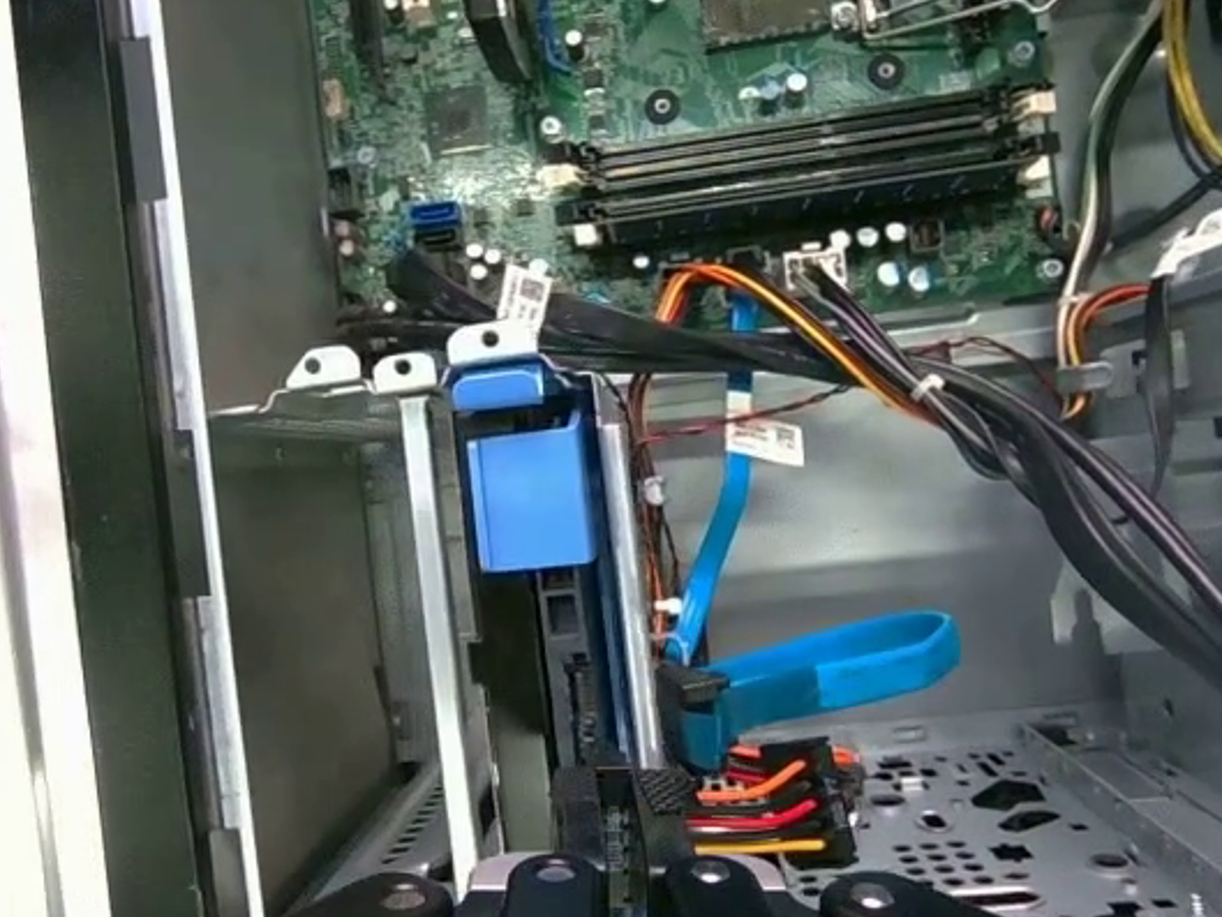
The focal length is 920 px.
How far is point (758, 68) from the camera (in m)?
0.311
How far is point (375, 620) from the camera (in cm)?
33.2
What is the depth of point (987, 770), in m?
0.292
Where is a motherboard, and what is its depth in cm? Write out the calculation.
Pixel: (749, 33)
Endpoints: (319, 102), (1052, 102)
Size in the image = 1052 − 319 = 733 px
Real size ≈ 24.4 cm
Depth = focal length × real size ÷ size in the image = 920 × 24.4 ÷ 733 = 30.6 cm
